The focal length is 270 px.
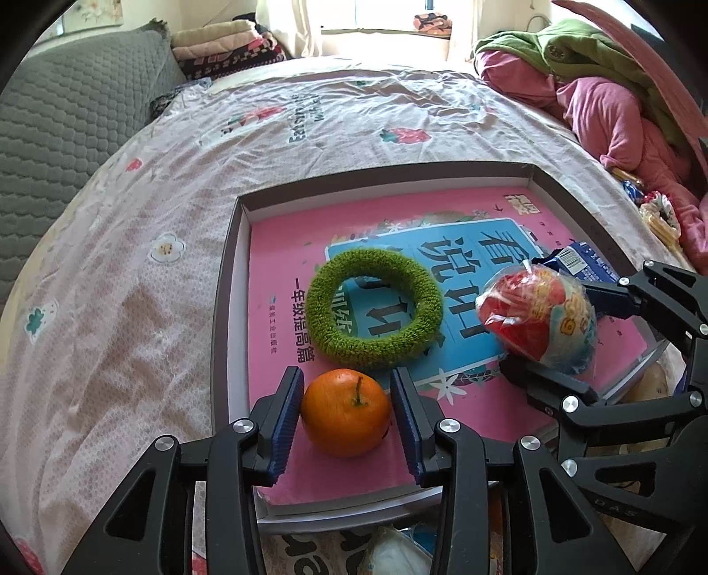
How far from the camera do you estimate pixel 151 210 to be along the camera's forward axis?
237 millimetres

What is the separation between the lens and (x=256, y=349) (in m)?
0.15

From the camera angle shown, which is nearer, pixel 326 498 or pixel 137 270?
pixel 326 498

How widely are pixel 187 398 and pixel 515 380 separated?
0.18m

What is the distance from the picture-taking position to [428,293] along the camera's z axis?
141 millimetres

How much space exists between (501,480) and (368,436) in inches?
2.14

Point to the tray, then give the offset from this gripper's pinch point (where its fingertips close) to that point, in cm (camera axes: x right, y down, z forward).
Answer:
[221,310], offset (-7.1, -3.1, 1.0)

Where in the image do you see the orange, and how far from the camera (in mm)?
[348, 414], 97 mm

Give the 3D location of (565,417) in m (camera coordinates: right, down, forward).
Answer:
(0.079, 0.042, 0.070)

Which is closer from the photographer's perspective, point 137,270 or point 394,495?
point 394,495

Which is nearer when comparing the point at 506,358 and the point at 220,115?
the point at 506,358

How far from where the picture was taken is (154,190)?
264 millimetres

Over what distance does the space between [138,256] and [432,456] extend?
269 millimetres

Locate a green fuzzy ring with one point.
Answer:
(374, 305)

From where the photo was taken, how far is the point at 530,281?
10.7 centimetres

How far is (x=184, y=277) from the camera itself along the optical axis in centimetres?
18.7

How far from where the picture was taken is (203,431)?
12.4cm

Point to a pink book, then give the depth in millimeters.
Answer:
[283, 248], 199 millimeters

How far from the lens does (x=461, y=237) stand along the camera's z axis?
195 millimetres

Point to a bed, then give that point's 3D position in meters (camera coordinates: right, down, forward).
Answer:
(336, 120), at (-0.019, -0.278, 0.346)

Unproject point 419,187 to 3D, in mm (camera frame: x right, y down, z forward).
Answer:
(63, -105, 226)

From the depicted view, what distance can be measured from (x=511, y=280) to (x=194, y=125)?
0.59m
